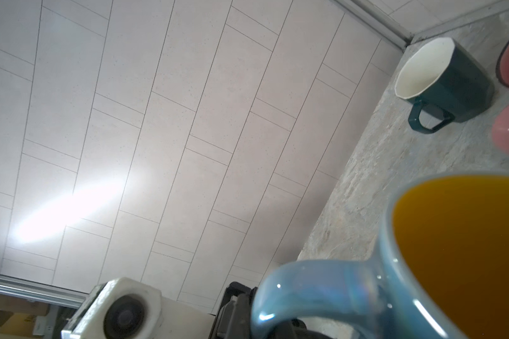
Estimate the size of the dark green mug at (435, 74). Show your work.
Actual span ≈ 12.3 cm
Edge pixels: (421, 47), (460, 122)
Span in pixels = sqrt((460 - 421)^2 + (122 - 47)^2) = 85 px
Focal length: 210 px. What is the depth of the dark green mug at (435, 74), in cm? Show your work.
Distance from the camera = focal length * actual span / span in pixels = 210 * 12.3 / 85 = 30.4 cm
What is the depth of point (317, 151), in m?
0.646
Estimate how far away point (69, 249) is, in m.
0.641
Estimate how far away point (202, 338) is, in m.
0.150
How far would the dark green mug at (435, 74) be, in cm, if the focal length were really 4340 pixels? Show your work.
Distance from the camera = focal length * actual span / span in pixels = 4340 * 12.3 / 85 = 628.0 cm
